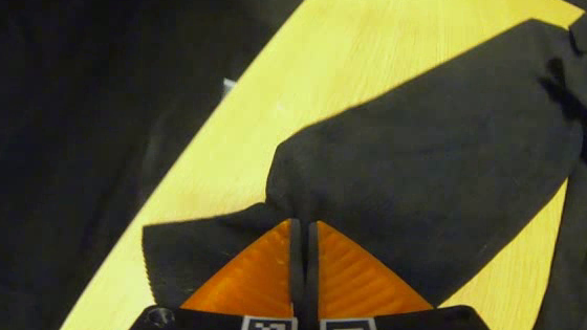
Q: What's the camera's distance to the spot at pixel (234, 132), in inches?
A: 8 inches.
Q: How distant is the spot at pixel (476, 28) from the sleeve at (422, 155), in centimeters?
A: 21 centimeters.
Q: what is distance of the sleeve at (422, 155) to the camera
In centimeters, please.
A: 20 centimeters.
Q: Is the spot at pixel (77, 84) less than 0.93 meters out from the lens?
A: Yes.
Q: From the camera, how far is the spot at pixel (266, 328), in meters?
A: 0.08 meters.
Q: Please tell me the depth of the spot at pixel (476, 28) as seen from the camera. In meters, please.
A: 0.29 meters.
